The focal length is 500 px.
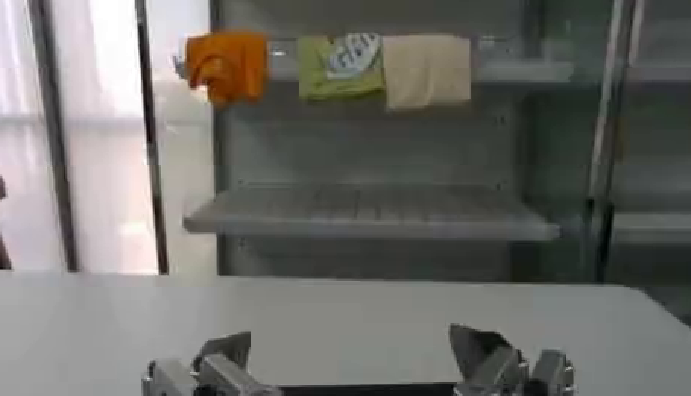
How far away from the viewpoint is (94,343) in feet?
1.61

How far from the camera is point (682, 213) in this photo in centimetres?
130.5

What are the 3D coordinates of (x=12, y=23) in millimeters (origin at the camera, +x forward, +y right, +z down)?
(1797, -1174, -613)

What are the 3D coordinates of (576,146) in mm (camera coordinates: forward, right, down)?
(1143, 519, -115)

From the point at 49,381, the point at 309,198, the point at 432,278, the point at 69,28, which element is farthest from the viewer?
the point at 69,28

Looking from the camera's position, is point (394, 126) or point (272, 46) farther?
point (394, 126)

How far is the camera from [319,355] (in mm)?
475

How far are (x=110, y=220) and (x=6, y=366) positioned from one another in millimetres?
1556

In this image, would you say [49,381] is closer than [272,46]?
Yes

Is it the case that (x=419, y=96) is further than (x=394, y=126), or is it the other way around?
(x=394, y=126)

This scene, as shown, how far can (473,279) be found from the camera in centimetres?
155.4

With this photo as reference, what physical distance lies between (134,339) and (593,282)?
0.95m

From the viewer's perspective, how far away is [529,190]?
4.830 ft

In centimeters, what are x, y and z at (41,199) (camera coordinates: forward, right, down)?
(191.5, -116.8, 0.7)

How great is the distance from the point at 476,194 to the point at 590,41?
511 millimetres

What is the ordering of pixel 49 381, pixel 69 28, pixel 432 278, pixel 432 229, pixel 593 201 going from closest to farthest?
pixel 49 381 → pixel 593 201 → pixel 432 229 → pixel 432 278 → pixel 69 28

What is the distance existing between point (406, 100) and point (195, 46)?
0.49m

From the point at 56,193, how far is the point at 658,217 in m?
1.97

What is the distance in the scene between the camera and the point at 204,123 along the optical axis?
158.9 cm

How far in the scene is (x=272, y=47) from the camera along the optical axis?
47.74 inches

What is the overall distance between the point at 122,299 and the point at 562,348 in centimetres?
49.8

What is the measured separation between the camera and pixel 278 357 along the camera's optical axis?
18.53 inches

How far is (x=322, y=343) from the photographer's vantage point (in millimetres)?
499
